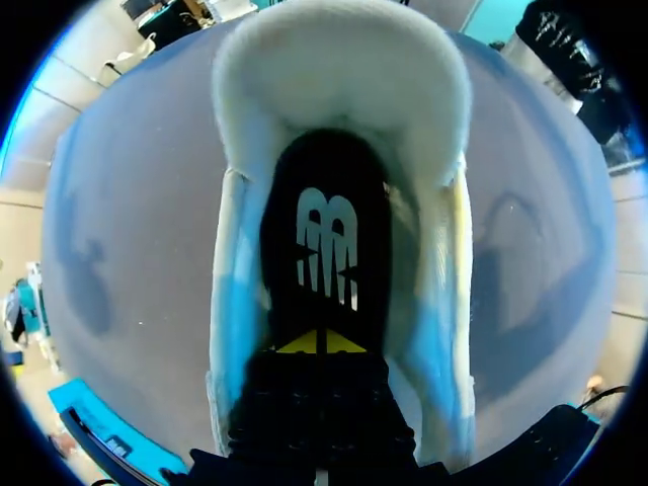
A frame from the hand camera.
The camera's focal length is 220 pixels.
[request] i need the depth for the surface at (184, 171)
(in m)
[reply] 0.142 m
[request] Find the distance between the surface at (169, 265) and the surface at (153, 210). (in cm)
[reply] 5.4 cm
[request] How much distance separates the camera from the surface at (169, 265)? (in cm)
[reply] 14.1 cm
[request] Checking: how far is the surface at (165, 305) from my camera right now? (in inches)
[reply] 5.6 in
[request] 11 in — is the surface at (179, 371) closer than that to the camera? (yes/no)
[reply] Yes
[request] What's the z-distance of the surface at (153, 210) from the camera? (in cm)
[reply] 14.3 cm
